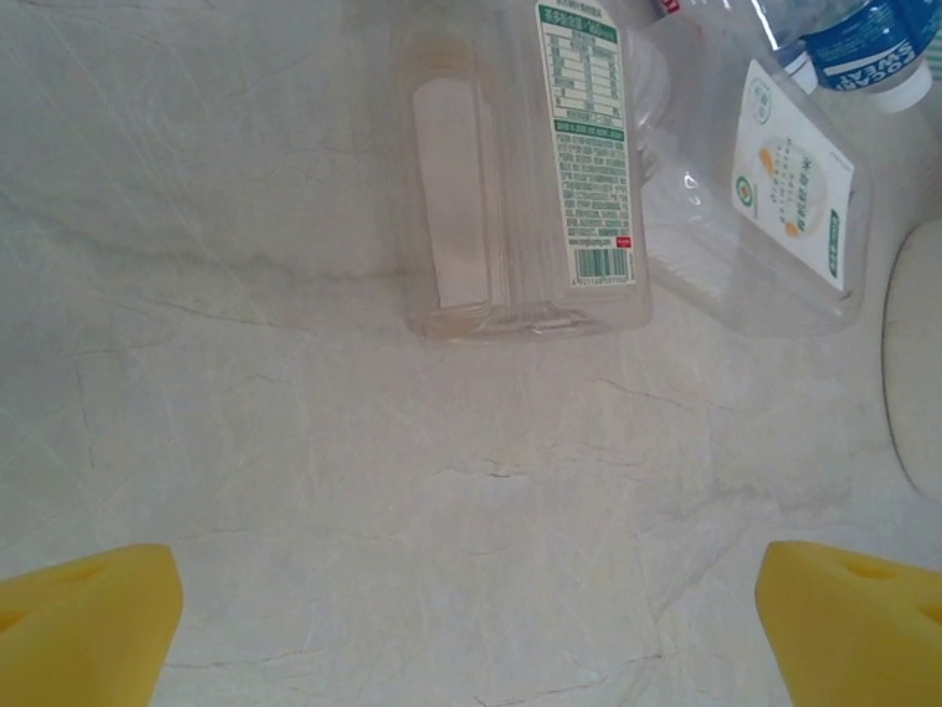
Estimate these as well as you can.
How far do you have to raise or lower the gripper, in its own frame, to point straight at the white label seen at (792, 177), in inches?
up: 1.4
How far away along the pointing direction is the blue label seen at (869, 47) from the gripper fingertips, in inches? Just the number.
10.3
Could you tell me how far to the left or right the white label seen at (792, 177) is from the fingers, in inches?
right: 5.1
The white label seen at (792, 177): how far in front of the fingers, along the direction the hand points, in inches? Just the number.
6.5
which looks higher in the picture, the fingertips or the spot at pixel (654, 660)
the fingertips
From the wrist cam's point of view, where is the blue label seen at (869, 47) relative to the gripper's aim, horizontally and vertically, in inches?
right: 8.1, then up: 3.4
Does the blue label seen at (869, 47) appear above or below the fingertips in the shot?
above
